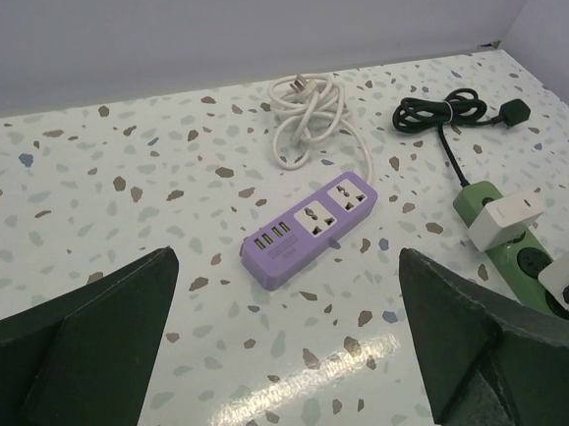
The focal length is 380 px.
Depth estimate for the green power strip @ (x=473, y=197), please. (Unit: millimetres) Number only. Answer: 445
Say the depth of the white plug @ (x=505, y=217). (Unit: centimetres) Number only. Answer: 36
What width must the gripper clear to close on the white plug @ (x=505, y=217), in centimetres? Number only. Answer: 7
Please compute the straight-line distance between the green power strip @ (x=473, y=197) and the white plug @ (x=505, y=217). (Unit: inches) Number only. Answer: 3
